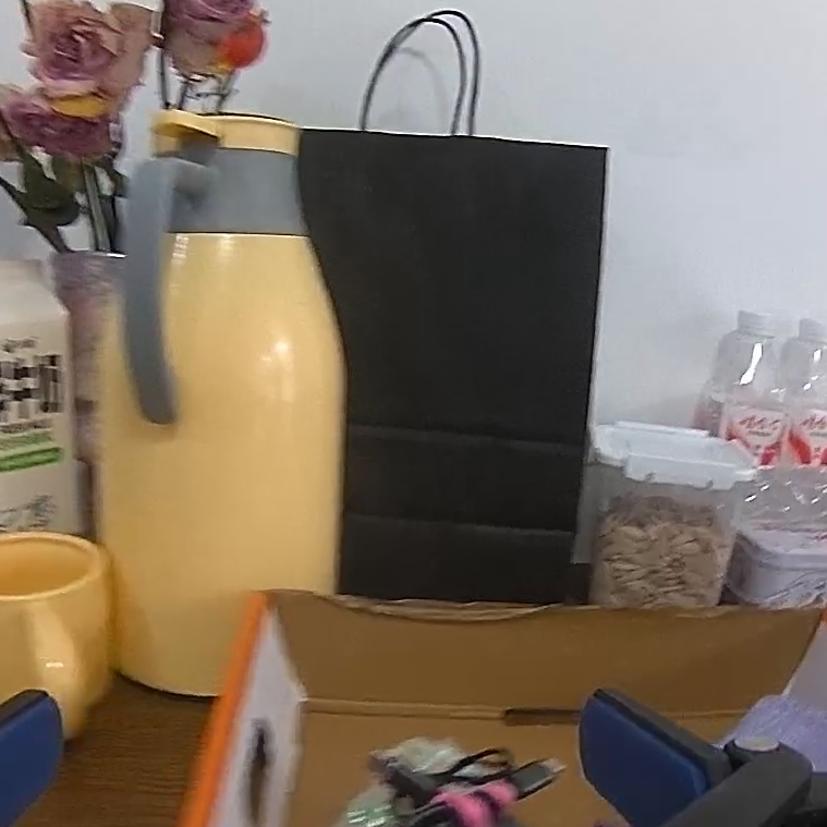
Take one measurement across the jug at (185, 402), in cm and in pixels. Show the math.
Actual size ~ 13.0 cm
Edge pixels: (100, 402), (342, 404)
Apparent size = sqrt((342 - 100)**2 + (404 - 402)**2) = 242 px
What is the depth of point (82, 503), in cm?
54.6
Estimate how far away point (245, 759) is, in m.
0.303
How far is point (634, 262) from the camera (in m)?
0.605
